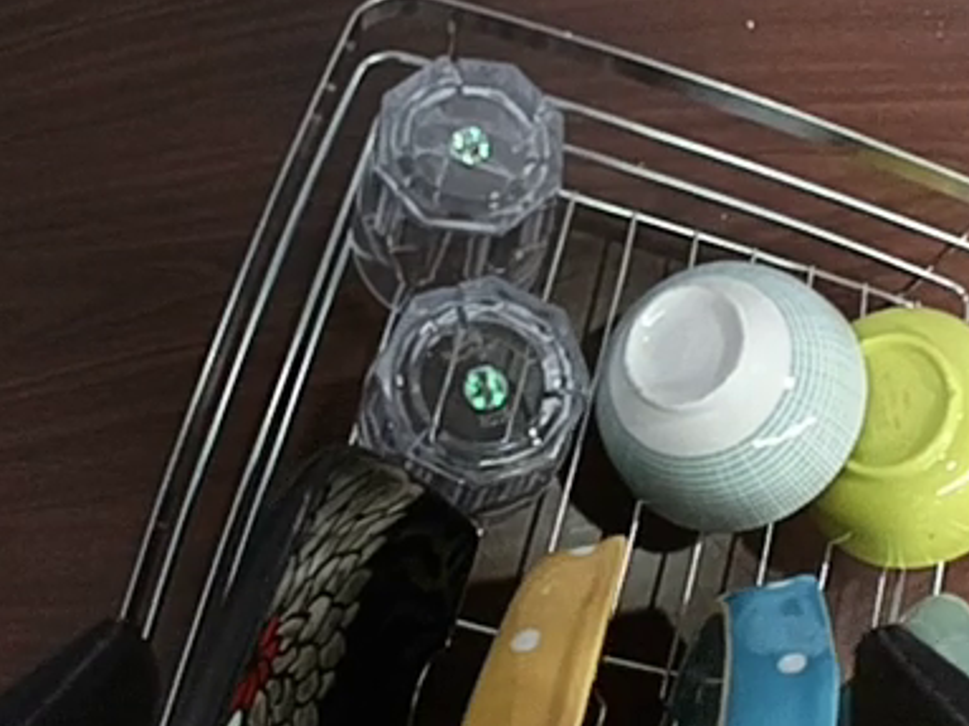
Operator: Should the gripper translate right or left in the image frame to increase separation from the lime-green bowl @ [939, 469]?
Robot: left
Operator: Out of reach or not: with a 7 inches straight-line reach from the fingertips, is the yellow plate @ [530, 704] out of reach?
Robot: no
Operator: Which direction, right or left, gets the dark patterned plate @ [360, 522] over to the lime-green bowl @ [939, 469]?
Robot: right
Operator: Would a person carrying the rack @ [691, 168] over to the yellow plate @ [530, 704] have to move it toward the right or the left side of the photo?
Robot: left
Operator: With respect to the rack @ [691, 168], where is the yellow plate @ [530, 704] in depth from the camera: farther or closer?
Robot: closer
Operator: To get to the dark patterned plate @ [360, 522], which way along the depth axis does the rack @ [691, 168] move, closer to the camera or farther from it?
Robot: closer
